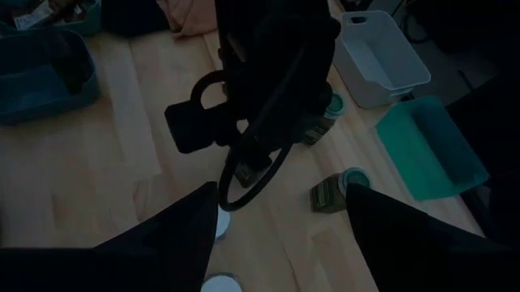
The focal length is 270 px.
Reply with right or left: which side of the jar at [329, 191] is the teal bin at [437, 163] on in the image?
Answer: Right
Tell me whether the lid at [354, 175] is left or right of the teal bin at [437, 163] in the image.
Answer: Left
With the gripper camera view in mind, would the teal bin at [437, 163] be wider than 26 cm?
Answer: No
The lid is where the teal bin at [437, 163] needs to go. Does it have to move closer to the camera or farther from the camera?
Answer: Closer
